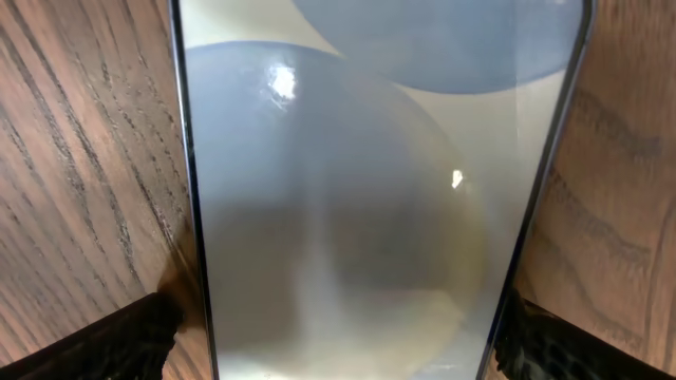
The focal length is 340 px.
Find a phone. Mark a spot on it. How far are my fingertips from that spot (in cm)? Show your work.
Where the fingertips would meet: at (335, 311), depth ≈ 9.5 cm
Phone: at (374, 109), depth ≈ 7.3 cm
Ahead = object depth − fingertip depth = 7.3 − 9.5 = -2.2 cm
Right of the fingertips ≈ 0.9 cm
Down from the fingertips ≈ -5.1 cm
Straight-line distance = √(ahead² + right² + down²) = √((-2.2)² + 0.9² + (-5.1)²) = 5.6 cm
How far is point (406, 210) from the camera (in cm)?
8.2
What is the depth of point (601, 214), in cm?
8.6
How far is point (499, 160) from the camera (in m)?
0.079
